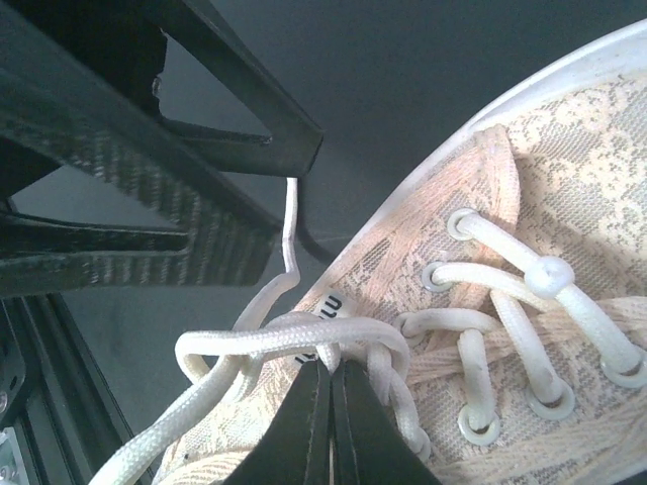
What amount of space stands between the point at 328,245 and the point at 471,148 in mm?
87

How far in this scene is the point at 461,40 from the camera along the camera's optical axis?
0.168m

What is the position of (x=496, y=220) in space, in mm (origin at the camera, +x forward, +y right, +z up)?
(100, 45, 6)

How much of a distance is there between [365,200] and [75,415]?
23.5 centimetres

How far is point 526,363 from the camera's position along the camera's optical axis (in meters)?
0.085

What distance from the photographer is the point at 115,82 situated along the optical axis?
11.3cm

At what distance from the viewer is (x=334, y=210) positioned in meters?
0.184

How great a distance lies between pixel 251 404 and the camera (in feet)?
0.380

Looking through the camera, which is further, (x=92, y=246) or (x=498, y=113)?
(x=498, y=113)

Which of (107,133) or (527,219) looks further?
(527,219)

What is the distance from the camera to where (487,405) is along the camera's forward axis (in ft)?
0.281

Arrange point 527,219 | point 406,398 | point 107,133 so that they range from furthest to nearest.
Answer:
point 527,219
point 406,398
point 107,133

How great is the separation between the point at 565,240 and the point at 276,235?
0.078m

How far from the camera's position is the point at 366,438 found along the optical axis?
0.200 feet

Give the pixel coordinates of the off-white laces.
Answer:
(292,337)

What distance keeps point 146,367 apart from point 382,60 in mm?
212

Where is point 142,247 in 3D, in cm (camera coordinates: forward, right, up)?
(7.7, -3.4, -0.1)

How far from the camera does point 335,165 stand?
18.9cm
